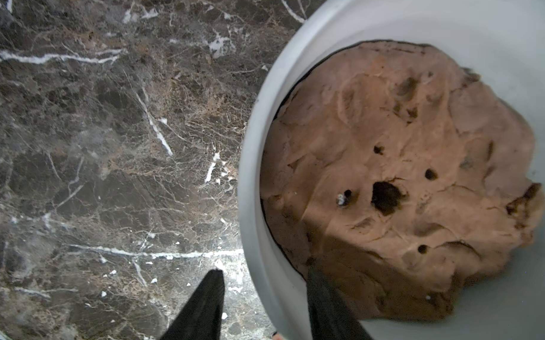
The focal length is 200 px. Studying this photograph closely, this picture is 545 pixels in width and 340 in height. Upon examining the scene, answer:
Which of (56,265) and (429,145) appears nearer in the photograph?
(429,145)

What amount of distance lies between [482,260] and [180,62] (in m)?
0.317

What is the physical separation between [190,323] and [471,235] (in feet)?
0.482

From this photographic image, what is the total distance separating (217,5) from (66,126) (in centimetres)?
23.9

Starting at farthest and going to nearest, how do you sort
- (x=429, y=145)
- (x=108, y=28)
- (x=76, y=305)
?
(x=76, y=305)
(x=108, y=28)
(x=429, y=145)

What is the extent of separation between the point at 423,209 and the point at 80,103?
1.202 feet

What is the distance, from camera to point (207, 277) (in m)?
0.086

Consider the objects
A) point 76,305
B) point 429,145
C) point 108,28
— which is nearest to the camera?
point 429,145

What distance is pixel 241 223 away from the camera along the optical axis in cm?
7.9

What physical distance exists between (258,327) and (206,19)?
37.8 cm

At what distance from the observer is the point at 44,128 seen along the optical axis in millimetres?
242

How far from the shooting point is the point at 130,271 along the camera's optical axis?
0.259 meters

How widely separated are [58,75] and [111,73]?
0.221 feet

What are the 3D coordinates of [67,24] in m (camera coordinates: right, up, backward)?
(-0.257, 0.171, -0.236)

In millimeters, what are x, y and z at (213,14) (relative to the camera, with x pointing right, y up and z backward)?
(-74, 182, -243)

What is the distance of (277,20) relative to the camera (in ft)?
0.809

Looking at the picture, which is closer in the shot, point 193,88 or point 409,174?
point 409,174

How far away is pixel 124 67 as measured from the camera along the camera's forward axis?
24.2cm

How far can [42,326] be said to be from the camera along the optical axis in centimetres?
25.8

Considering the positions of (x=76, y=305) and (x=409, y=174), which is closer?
(x=409, y=174)

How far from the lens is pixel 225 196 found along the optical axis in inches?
10.14

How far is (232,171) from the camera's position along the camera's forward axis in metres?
0.256

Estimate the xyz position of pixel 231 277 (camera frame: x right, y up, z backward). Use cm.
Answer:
(-5.4, -13.2, -26.4)
